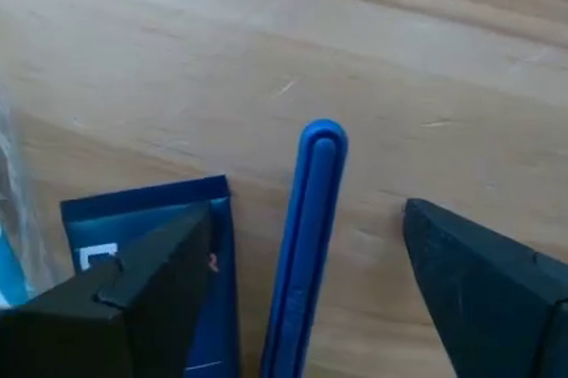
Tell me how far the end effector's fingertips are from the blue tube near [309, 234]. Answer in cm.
1.2 cm
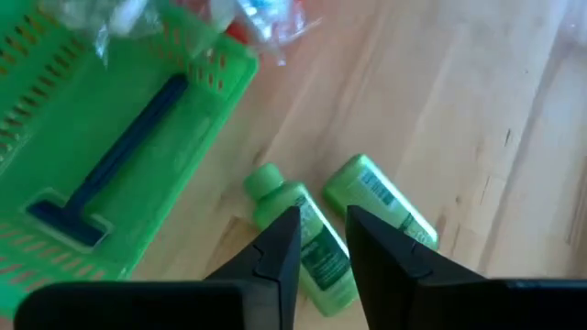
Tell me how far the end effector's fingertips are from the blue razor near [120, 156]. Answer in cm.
13.6 cm
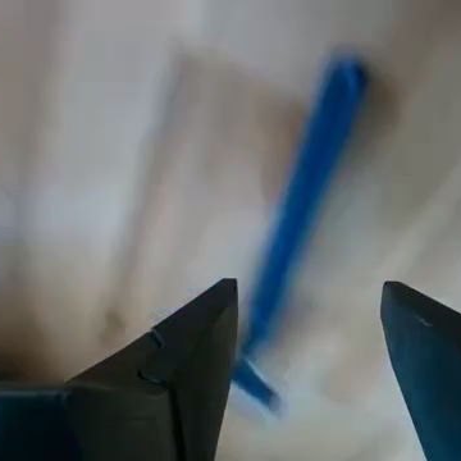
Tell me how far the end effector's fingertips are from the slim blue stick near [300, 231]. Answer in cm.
3.7 cm
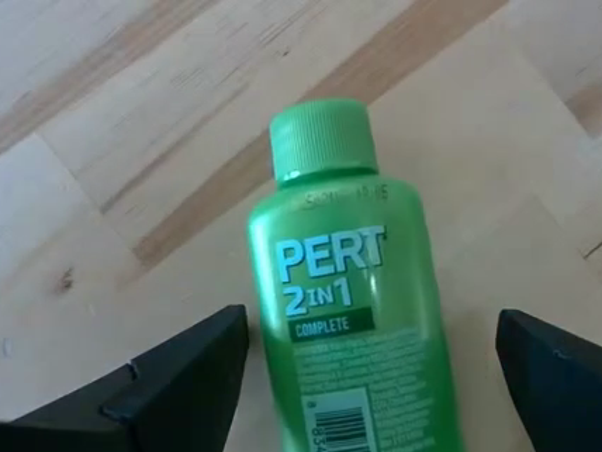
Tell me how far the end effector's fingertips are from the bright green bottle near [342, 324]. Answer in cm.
3.0 cm
